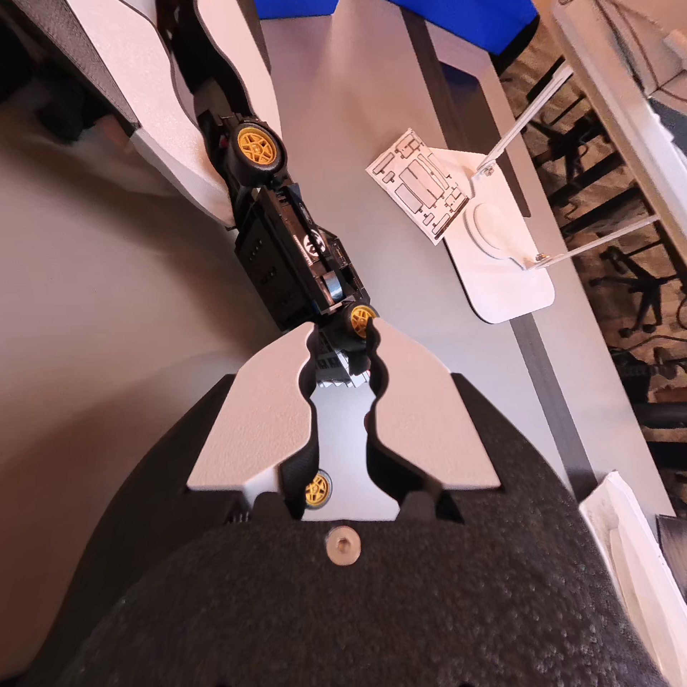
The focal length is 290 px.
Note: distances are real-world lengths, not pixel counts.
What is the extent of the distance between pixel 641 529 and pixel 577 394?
142 millimetres

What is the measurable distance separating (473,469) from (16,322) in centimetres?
22.4

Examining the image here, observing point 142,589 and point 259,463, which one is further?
point 259,463

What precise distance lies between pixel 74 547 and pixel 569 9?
435 millimetres

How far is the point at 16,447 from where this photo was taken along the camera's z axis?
140 millimetres

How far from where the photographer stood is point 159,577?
4.6cm

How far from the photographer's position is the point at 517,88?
7.545 feet

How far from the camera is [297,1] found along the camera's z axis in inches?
11.61

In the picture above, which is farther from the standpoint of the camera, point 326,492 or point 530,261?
point 530,261

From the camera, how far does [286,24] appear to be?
30.3cm

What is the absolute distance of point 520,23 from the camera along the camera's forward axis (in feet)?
1.537

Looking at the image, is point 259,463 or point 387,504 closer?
point 259,463

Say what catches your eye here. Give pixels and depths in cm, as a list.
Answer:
- wheel (359, 320): 14.1 cm

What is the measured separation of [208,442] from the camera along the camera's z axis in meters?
0.072

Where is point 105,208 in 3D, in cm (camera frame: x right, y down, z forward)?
(-15.3, -8.6, 18.4)

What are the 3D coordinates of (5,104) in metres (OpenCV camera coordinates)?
(-0.206, -0.146, 0.176)

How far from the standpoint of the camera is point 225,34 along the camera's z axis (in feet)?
0.444

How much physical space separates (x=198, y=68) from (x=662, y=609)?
1.638ft
